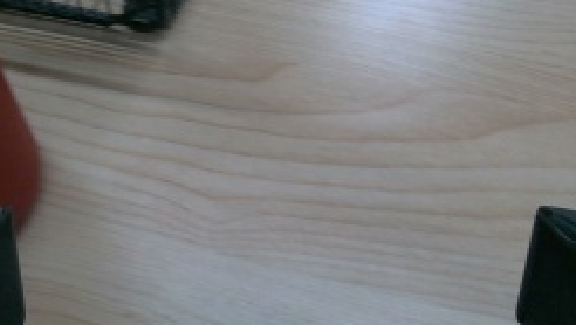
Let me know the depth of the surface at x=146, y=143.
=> About 17.7 cm.
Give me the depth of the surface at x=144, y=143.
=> Around 17.7 cm.
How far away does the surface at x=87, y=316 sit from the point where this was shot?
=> Maybe 14.1 cm.
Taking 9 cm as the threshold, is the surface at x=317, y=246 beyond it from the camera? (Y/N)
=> Y
